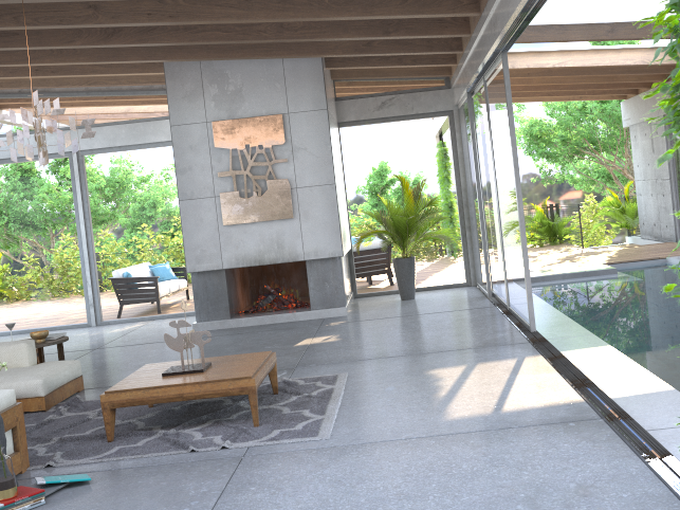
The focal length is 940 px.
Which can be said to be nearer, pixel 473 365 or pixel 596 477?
pixel 596 477

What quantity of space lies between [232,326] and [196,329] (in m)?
0.47

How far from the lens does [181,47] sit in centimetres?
1150

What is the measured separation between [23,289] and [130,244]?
1773 millimetres

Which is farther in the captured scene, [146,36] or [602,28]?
[602,28]

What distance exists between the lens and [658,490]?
419cm

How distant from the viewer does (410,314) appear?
37.8 ft

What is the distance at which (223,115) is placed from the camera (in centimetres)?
1213

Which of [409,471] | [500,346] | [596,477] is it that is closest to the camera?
[596,477]

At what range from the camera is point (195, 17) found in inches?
359

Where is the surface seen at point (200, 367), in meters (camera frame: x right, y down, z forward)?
(-1.00, 0.81, 6.85)

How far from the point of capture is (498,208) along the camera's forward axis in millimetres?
10723

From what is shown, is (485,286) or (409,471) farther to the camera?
(485,286)

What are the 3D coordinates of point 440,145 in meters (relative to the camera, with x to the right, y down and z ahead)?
(1.52, -1.66, 14.12)

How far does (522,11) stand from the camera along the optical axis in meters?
6.94

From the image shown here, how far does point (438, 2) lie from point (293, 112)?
3.52 m

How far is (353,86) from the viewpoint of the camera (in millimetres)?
14144

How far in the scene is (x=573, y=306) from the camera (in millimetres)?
11062

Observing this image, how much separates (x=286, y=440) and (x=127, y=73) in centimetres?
805

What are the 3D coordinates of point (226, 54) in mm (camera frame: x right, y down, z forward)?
(-1382, -2454, 11471)

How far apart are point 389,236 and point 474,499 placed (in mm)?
9390

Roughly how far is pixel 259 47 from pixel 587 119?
45.3 feet

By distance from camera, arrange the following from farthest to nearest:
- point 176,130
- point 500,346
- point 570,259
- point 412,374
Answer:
point 570,259 > point 176,130 > point 500,346 > point 412,374
